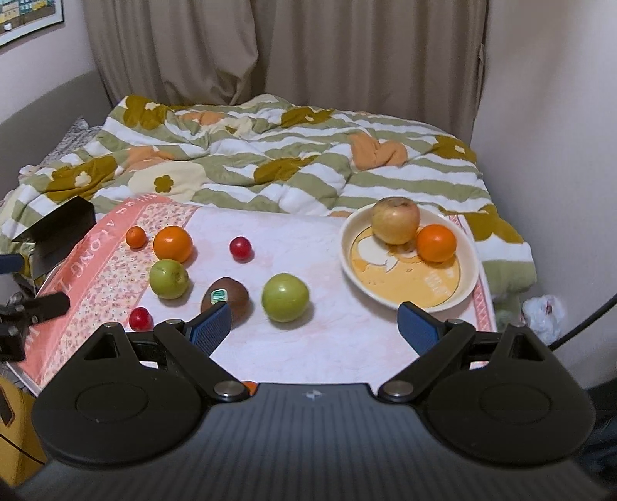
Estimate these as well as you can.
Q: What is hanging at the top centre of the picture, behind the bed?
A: A grey-brown curtain
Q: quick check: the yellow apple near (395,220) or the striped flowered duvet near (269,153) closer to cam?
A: yellow apple
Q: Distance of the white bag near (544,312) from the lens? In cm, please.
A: 58.7
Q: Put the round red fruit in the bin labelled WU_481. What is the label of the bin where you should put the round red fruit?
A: The bin is labelled WU_481.
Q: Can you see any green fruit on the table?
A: Yes, there is.
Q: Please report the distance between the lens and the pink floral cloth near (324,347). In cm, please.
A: 30.7
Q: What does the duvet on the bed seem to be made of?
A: Fabric
